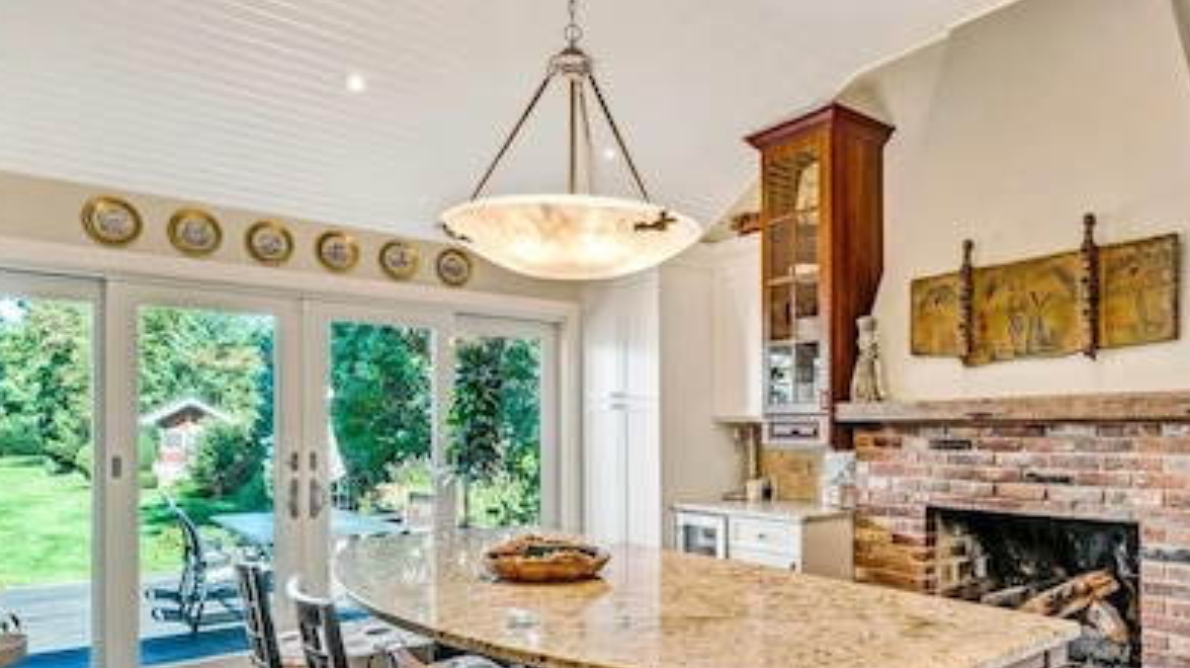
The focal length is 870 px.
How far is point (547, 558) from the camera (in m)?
2.389
